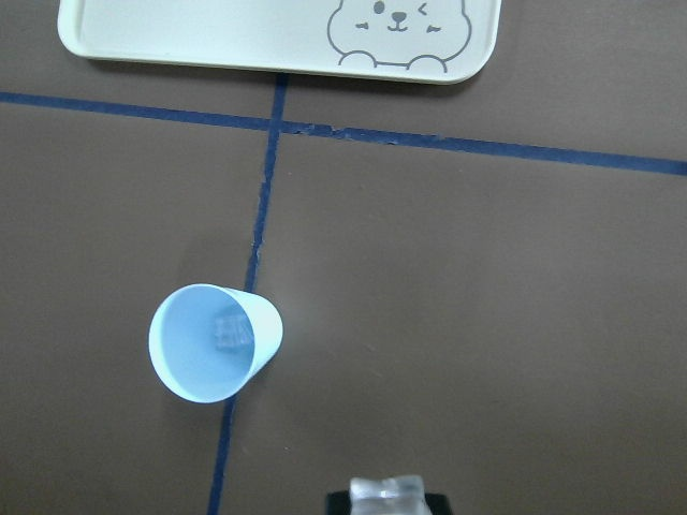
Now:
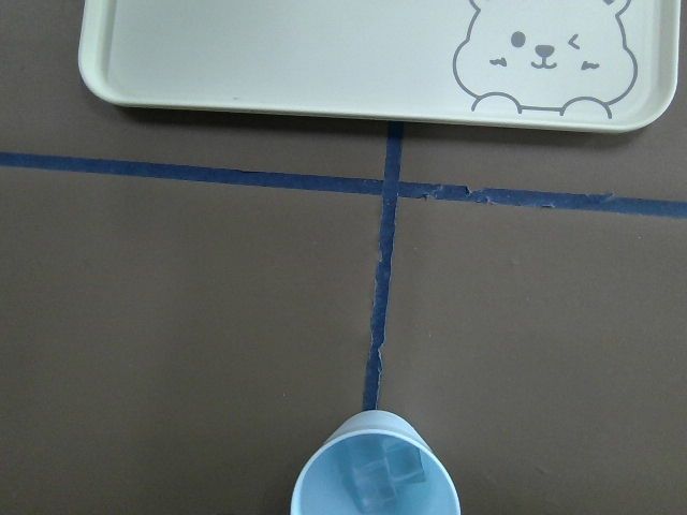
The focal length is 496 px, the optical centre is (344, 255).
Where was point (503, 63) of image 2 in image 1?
[366, 27]
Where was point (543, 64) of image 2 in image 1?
[397, 28]
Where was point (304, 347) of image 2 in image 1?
[204, 244]
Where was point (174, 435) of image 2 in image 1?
[112, 304]
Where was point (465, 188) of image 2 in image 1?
[329, 127]
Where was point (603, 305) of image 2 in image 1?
[427, 222]
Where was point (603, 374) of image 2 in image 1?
[421, 277]
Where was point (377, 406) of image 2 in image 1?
[253, 291]
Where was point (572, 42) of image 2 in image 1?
[421, 9]
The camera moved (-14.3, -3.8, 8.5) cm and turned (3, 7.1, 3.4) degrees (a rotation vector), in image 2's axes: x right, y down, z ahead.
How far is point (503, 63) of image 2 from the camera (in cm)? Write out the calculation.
Same point in image 1: (366, 27)
Lens distortion: small
Without the rotation = (366, 27) rotated by (-3, -7.1, -3.4) degrees = (292, 58)
Shift in x = 292 − 503 = -211 px
Pixels from centre = 292 − 344 = -52 px
Depth = (focal length × move right − pixels from centre × move ahead) / shift = (496 × (-14.3) − (-52) × 8.5) / (-211) = (-7092.8 − (-442)) / (-211) = -6650.8 / (-211) = 31.5 cm
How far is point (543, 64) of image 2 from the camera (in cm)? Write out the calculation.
Same point in image 1: (397, 28)
Lens distortion: small
Without the rotation = (397, 28) rotated by (-3, -7.1, -3.4) degrees = (322, 59)
Shift in x = 322 − 543 = -221 px
Pixels from centre = 322 − 344 = -22 px
Depth = (focal length × move right − pixels from centre × move ahead) / shift = (496 × (-14.3) − (-22) × 8.5) / (-221) = (-7092.8 − (-187)) / (-221) = -6905.8 / (-221) = 31.2 cm
